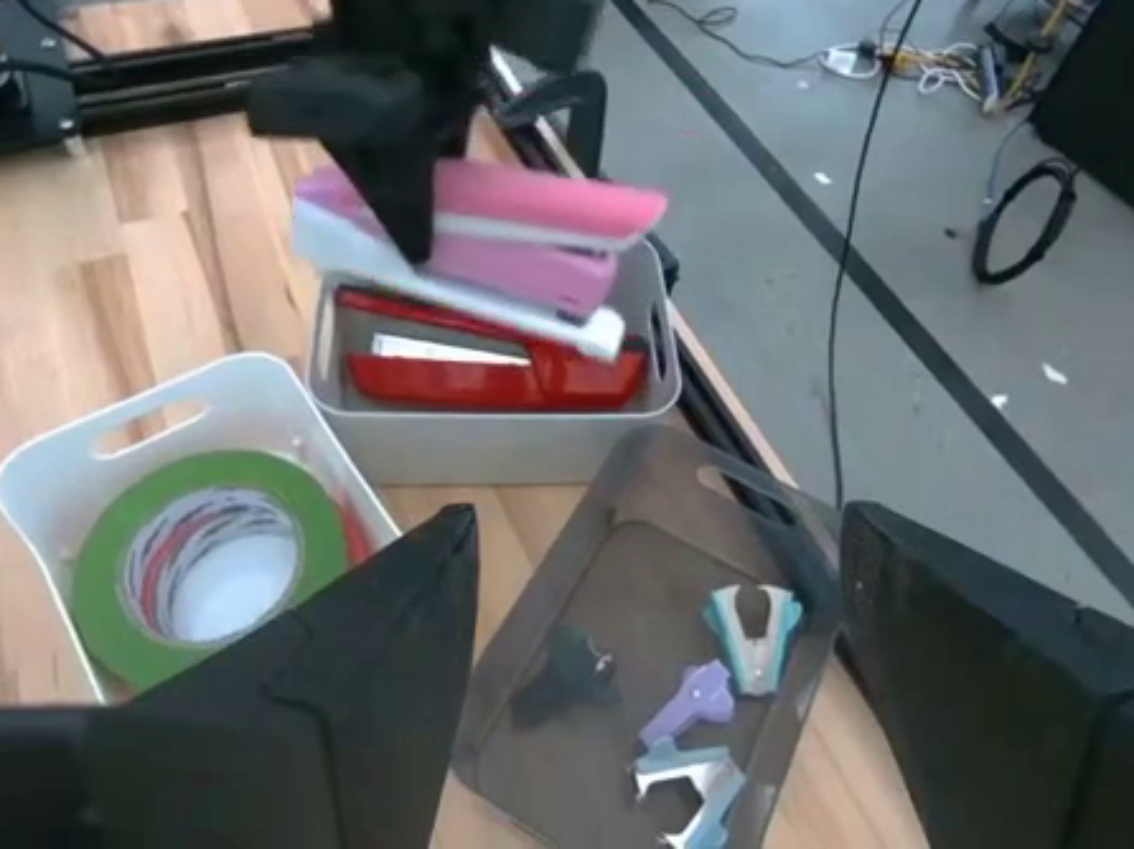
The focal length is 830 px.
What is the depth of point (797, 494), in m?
0.41
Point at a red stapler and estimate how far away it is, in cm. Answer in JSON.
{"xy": [425, 374], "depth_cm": 48.2}
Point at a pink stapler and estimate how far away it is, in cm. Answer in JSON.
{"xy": [532, 227], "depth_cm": 36.8}
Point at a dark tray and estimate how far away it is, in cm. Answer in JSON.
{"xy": [662, 542], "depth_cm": 47.1}
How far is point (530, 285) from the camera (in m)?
0.39
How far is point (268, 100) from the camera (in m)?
0.28
